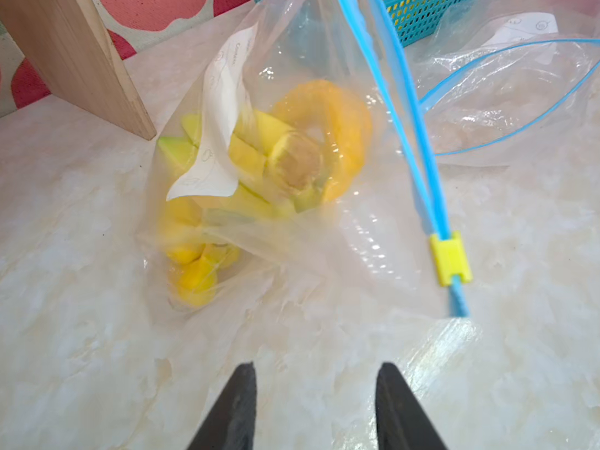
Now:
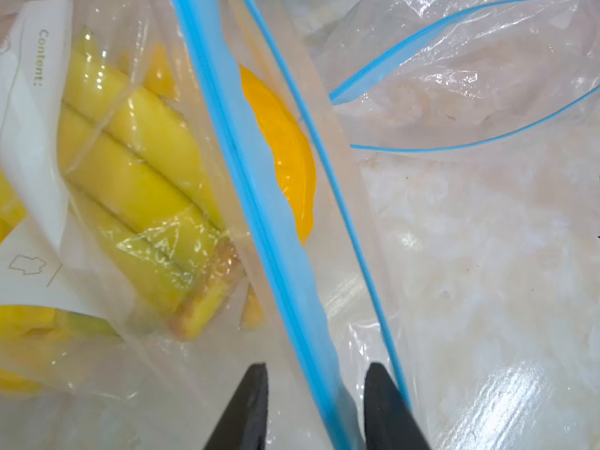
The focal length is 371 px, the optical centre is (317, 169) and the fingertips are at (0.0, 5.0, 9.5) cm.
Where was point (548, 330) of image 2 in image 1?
[587, 287]
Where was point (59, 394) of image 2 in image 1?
[229, 336]
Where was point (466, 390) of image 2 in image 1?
[525, 330]
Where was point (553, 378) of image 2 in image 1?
[597, 321]
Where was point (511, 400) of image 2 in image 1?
[563, 337]
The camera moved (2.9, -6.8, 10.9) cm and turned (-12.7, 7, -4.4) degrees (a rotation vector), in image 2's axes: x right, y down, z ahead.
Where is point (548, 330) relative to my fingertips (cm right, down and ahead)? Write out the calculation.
In image 1: (587, 287)
Lens distortion: small
Corrected for the turn = (587, 287) rotated by (12.7, -7, 4.4) degrees = (507, 212)
Disparity in y = 212 − 330 = -118 px
Pixels from centre = 212 − 169 = 43 px
Depth = (focal length × move down − pixels from centre × move ahead) / disparity = (371 × (-6.8) − 43 × 10.9) / (-118) = (-2522.8 − 468.7) / (-118) = -2991.5 / (-118) = 25.4 cm
Right of the camera ≈ 15.9 cm
Down from the camera ≈ 10.3 cm
From the fingertips = (right, down, depth) − fingertips = (15.9, 10.3, 25.4) − (0.0, 5.0, 9.5) = (15.9, 5.3, 15.9) cm
Would closing now pinch that exact spot? no
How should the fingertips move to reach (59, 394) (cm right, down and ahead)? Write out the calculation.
In image 1: (229, 336)
Lens distortion: small
Corrected for the turn = (229, 336) rotated by (12.7, -7, 4.4) degrees = (178, 240)
Disparity in y = 240 − 394 = -154 px
Pixels from centre = 240 − 169 = 71 px
Depth = (focal length × move down − pixels from centre × move ahead) / disparity = (371 × (-6.8) − 71 × 10.9) / (-154) = (-2522.8 − 773.9) / (-154) = -3296.7 / (-154) = 21.4 cm
Right of the camera ≈ -14.9 cm
Down from the camera ≈ 12.1 cm
From the fingertips = (right, down, depth) − fingertips = (-14.9, 12.1, 21.4) − (0.0, 5.0, 9.5) = (-14.9, 7.1, 11.9) cm
Would closing now pinch that exact spot? no
